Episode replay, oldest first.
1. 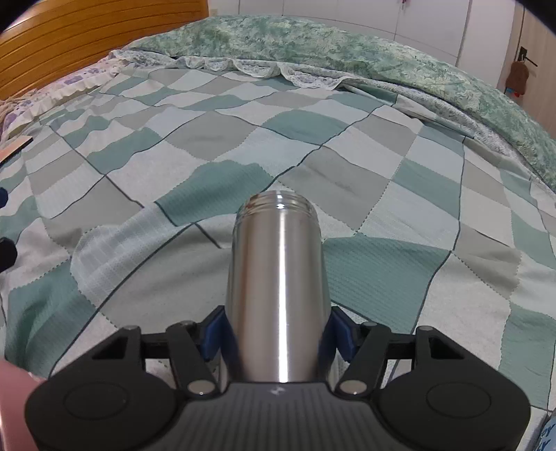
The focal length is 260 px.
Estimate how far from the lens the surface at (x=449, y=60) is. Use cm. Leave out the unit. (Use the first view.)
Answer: 101.9
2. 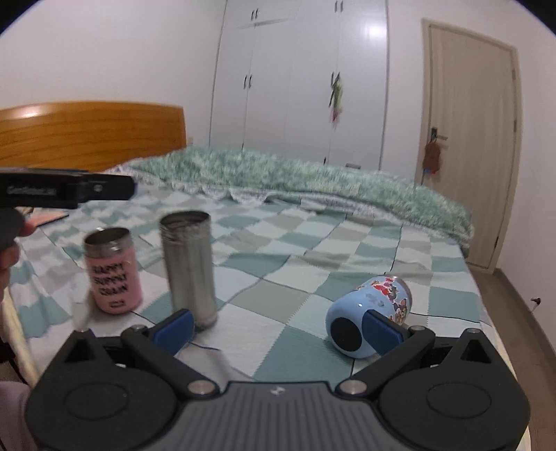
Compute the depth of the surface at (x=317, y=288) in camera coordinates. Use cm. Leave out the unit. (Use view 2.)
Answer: 44.9
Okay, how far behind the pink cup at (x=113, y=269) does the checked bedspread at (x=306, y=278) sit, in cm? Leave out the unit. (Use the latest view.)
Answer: 18.6
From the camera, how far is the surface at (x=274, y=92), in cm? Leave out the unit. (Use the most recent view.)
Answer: 204.9
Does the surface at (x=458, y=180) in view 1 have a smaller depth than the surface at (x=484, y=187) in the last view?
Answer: yes
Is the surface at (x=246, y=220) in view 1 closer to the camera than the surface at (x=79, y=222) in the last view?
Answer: yes
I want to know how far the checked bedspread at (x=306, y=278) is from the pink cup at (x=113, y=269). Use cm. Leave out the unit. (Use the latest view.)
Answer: 33.0
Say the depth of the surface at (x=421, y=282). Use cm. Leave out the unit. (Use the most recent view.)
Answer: 44.9
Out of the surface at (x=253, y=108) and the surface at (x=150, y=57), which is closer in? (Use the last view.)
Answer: surface at (x=150, y=57)
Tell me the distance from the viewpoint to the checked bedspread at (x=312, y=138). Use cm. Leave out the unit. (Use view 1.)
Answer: 32.9
